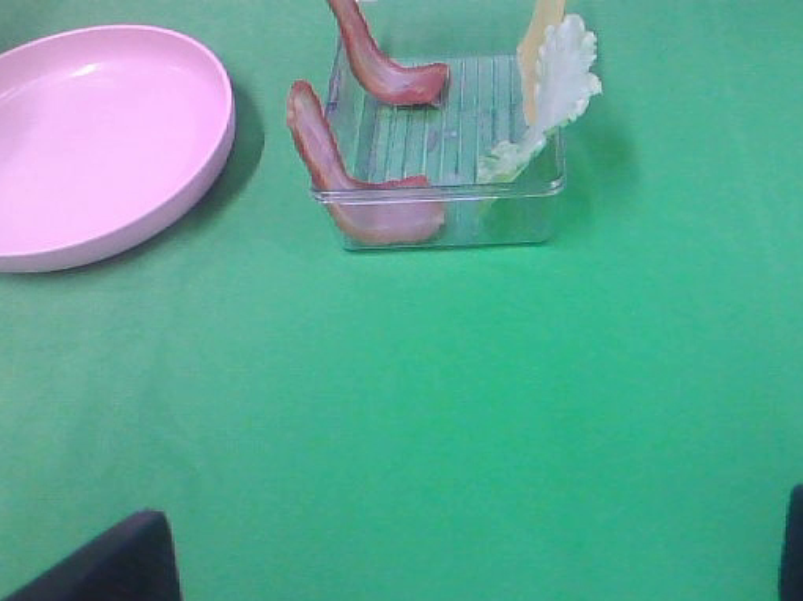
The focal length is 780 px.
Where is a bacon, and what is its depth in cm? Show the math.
Position in the image: (397, 85)
Edge pixels: (341, 31), (438, 101)
Apparent size = sqrt((438 - 341)^2 + (101 - 31)^2) = 120 px
Physical size ≈ 7.1 cm
Depth = focal length * physical size / apparent size = 780 * 7.1 / 120 = 46.1 cm
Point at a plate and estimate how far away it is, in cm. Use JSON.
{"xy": [99, 126], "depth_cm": 51.1}
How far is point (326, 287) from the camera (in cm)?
42.9
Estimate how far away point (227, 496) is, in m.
0.363
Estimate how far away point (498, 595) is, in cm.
32.7
